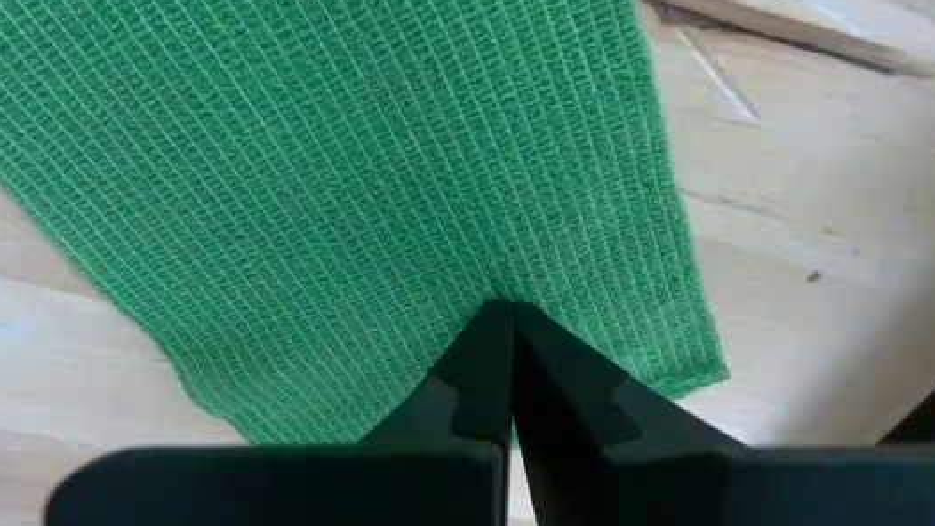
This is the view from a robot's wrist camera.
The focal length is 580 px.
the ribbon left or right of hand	left
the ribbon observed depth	0.090 metres
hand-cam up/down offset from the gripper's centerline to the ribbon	up by 0.037 metres
